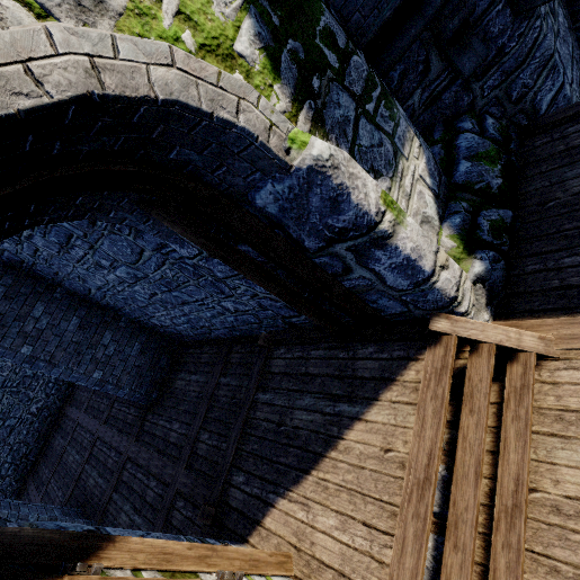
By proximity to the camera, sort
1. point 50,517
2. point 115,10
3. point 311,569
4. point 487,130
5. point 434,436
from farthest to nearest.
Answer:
point 50,517
point 487,130
point 311,569
point 434,436
point 115,10

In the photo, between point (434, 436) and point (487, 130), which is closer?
point (434, 436)

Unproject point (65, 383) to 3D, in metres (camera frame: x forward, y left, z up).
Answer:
(16.63, 10.40, -4.41)

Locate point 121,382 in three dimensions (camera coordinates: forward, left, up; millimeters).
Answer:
(8743, 4131, -2294)

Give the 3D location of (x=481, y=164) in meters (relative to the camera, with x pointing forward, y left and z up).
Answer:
(4.15, -2.16, 1.39)

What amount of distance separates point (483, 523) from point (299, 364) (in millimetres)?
2683

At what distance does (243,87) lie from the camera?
223 centimetres

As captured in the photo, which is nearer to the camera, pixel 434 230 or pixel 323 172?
pixel 323 172

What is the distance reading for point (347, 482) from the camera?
11.3 feet

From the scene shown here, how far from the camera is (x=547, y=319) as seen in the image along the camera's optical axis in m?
3.37

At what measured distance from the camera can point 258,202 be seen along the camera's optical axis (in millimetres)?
2870

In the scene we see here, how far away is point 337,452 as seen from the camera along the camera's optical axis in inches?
146

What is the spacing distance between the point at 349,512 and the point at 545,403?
203cm

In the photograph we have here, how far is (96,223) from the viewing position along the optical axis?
15.3ft

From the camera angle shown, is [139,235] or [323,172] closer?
[323,172]

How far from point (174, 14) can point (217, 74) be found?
413 mm

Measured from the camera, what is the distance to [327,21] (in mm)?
3069

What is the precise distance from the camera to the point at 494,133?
4.52 m

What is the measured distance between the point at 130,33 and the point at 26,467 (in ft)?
62.9

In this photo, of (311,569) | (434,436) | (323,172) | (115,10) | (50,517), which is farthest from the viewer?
(50,517)

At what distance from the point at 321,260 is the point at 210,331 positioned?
510 centimetres

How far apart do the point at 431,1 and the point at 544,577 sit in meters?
5.08

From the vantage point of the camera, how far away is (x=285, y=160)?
2414mm
